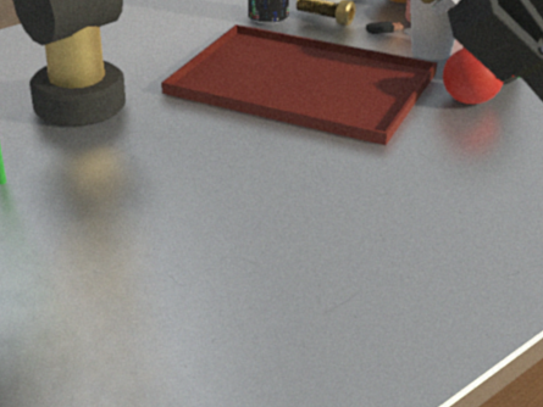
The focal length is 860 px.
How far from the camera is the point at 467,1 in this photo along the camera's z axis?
439mm

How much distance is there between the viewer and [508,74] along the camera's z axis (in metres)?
0.452

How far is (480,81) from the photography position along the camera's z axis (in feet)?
2.893

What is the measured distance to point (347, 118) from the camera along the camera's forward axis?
2.890 feet

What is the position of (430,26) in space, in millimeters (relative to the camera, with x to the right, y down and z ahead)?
(180, -202, 983)

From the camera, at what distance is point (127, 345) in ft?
1.985

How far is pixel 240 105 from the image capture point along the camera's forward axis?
89.1cm

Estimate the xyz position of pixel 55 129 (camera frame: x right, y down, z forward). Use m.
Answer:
(-0.217, -0.074, 0.857)

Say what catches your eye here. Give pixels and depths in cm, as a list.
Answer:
- tray (304,82): 94.9 cm
- plug (382,27): 106.6 cm

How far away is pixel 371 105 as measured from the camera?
2.972 feet

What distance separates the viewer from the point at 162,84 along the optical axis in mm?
920
